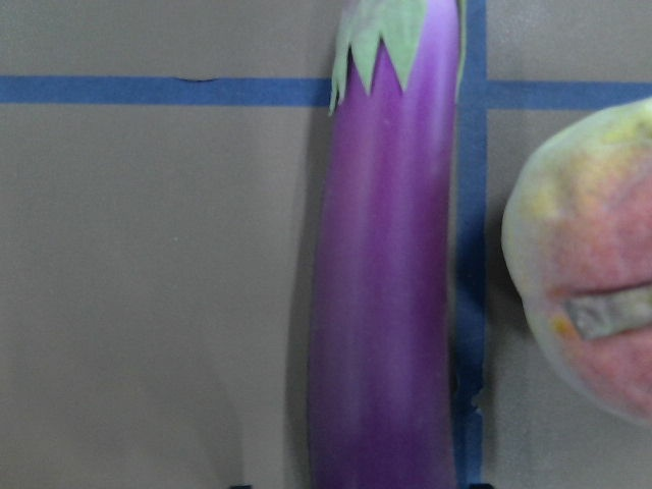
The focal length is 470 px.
Tell me how far into the scene the surface at (468, 78) sits, measured from the camera.
approximately 16.2 centimetres
camera to the surface at (162, 359) longer than camera to the surface at (334, 271)? Yes or no?
yes
Say the depth of the surface at (52, 464).
approximately 16.1 centimetres
distance from camera to the surface at (513, 332)?
approximately 15.7 centimetres
The surface at (96, 370) is less than 20 centimetres from camera, true? Yes or no?
yes
What distance is the surface at (500, 184) from the camera at?
approximately 16.0 centimetres
